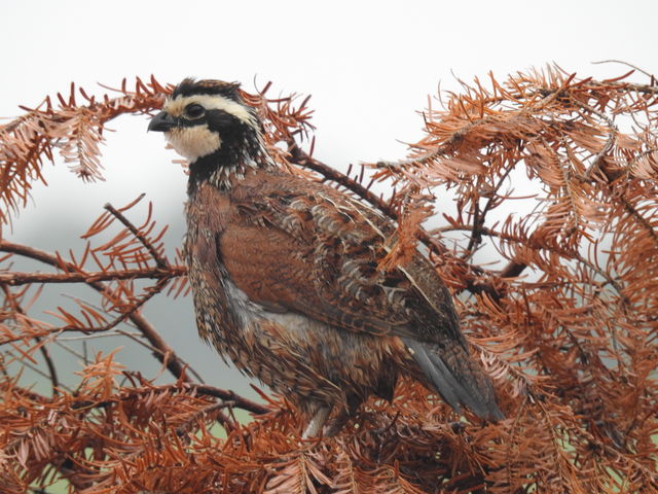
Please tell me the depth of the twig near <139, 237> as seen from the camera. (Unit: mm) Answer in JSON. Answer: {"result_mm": 557}
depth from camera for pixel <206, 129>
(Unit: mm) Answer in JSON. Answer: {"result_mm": 641}
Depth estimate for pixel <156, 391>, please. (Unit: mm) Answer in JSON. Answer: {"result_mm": 543}
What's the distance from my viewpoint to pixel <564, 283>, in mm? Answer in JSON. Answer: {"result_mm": 534}
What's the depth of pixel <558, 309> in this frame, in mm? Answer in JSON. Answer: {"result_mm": 530}
